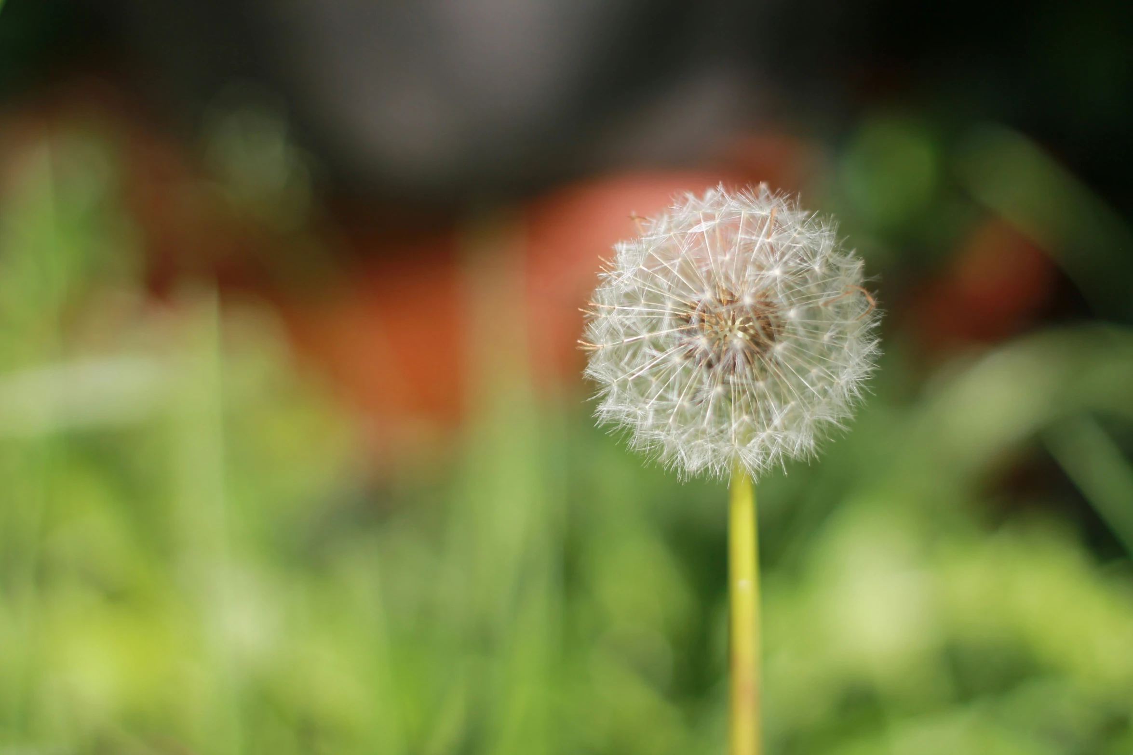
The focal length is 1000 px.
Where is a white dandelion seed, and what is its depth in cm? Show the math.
Location: (730, 334)
Edge pixels: (600, 420), (852, 255)
Size in the image = sqrt((852 - 600)**2 + (420 - 255)**2) = 301 px
Actual size ~ 4.6 cm
Depth = focal length * actual size / size in the image = 1000 * 4.6 / 301 = 15.3 cm
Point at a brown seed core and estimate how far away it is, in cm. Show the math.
Location: (730, 329)
Edge pixels: (681, 337), (781, 321)
Size in the image = sqrt((781 - 681)**2 + (337 - 321)**2) = 101 px
Actual size ~ 1.5 cm
Depth = focal length * actual size / size in the image = 1000 * 1.5 / 101 = 14.9 cm
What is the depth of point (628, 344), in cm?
17.0
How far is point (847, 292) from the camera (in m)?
0.151
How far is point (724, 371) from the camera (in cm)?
14.6
